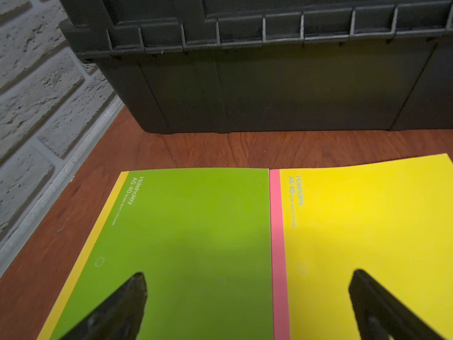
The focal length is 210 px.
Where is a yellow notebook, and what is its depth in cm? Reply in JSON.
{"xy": [395, 219], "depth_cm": 15.6}
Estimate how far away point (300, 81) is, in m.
0.176
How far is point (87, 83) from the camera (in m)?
0.326
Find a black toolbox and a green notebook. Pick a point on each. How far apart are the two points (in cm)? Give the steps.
Black toolbox: at (236, 49), depth ≈ 15.6 cm
Green notebook: at (180, 230), depth ≈ 16.9 cm
Offset across the image ≈ 14.0 cm
Depth offset = 16.9 - 15.6 = 1.3 cm
Straight-line distance = sqrt(offset across the image^2 + depth offset^2) = sqrt(14.0^2 + 1.3^2) = 14.1 cm
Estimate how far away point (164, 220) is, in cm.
17.7
